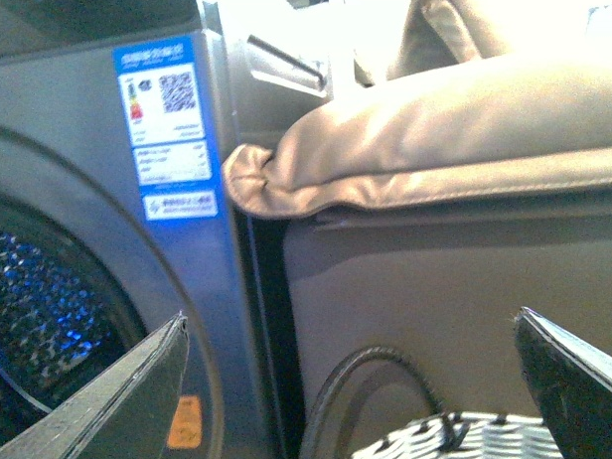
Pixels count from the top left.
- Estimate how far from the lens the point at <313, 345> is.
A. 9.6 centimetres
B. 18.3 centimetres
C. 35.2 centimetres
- C
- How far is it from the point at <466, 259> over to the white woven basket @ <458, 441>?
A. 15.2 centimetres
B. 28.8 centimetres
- A
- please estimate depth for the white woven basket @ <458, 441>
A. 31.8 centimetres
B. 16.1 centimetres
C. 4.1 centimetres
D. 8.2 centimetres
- A
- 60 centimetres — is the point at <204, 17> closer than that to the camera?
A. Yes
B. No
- A
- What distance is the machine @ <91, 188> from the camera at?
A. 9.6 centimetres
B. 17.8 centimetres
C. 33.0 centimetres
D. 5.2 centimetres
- C
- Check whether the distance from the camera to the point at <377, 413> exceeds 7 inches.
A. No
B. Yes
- B
